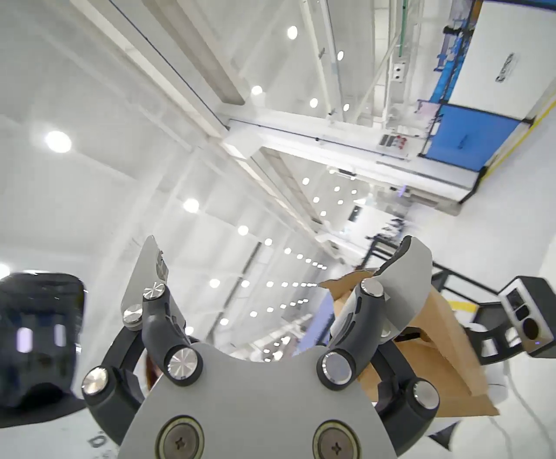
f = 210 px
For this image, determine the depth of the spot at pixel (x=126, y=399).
I'd say 60 mm.
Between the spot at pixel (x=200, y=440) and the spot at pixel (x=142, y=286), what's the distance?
About 66 mm apart.
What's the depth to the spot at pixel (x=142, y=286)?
It's about 94 mm away.
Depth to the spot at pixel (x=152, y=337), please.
I'd say 69 mm.
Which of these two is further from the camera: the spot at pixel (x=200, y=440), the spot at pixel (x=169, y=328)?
The spot at pixel (x=169, y=328), it's more distant.
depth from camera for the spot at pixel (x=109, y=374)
Around 65 mm.
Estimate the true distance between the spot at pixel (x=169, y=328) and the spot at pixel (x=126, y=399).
Just about 23 mm.
